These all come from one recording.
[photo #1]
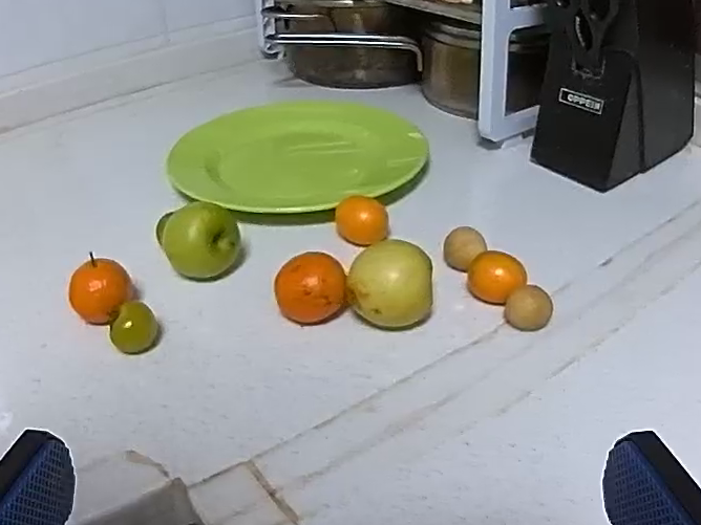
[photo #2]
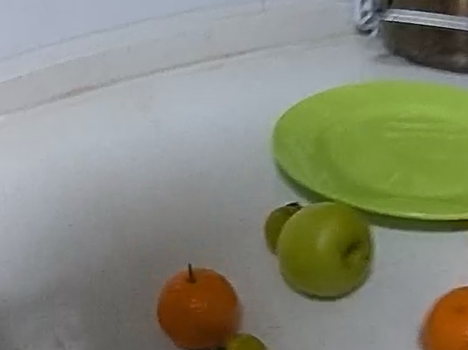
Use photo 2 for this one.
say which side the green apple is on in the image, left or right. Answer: Right.
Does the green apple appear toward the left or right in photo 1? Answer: Left.
